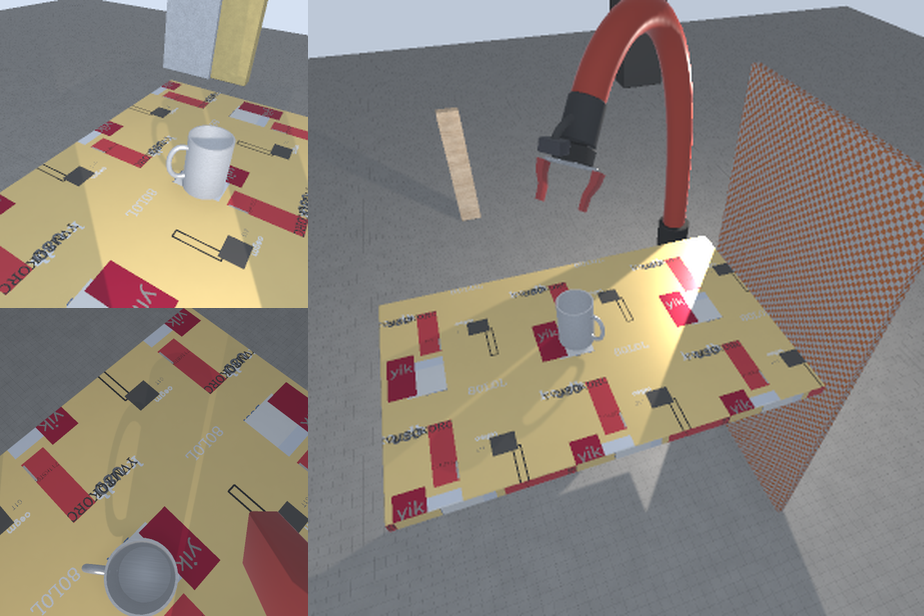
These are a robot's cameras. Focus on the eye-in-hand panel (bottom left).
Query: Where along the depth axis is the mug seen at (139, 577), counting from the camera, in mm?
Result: 423 mm
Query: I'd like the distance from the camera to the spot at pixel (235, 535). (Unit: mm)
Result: 446 mm
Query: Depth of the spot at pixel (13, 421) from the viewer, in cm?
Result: 126.3 cm
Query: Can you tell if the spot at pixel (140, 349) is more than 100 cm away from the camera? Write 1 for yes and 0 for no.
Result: 0
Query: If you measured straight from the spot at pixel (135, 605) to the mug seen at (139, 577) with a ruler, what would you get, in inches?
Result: 2.1 in
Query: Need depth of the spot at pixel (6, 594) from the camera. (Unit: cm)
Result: 42.0 cm
